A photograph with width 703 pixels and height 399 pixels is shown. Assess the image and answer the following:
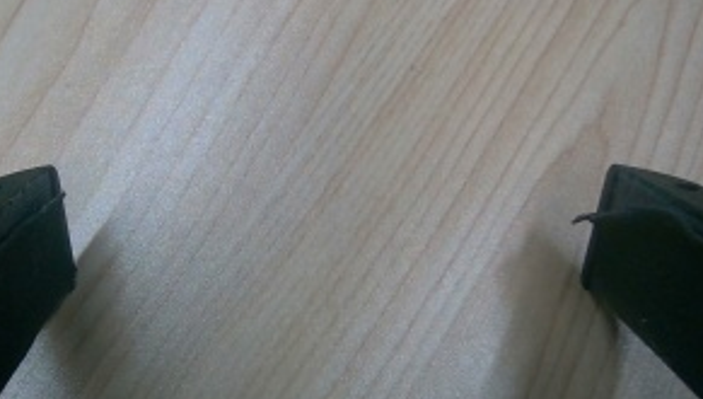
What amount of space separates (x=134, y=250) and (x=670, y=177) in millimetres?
88

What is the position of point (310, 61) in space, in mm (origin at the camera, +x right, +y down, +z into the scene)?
(-9, -30, 113)

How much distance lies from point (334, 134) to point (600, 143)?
2.13 inches

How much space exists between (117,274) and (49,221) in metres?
0.022

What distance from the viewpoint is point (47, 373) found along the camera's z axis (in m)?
0.084

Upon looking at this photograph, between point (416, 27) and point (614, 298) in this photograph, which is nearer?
point (614, 298)

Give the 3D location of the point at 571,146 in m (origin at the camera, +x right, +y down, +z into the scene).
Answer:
(0.044, -0.011, 0.112)

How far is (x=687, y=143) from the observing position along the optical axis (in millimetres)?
115

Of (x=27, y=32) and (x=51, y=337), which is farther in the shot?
(x=27, y=32)

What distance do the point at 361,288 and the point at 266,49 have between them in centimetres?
5.6

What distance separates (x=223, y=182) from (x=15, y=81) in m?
0.052

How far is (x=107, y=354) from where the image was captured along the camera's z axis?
0.284ft

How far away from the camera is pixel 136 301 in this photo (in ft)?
0.296

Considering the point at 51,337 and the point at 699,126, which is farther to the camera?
the point at 699,126

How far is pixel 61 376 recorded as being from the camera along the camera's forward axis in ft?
0.276

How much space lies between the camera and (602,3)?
0.128 metres

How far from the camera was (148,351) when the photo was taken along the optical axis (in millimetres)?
87

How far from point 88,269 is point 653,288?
9.1 cm

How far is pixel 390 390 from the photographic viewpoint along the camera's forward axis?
9.0cm

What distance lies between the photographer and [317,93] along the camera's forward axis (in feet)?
0.362

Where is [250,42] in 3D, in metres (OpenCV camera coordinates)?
(-0.023, -0.035, 0.114)
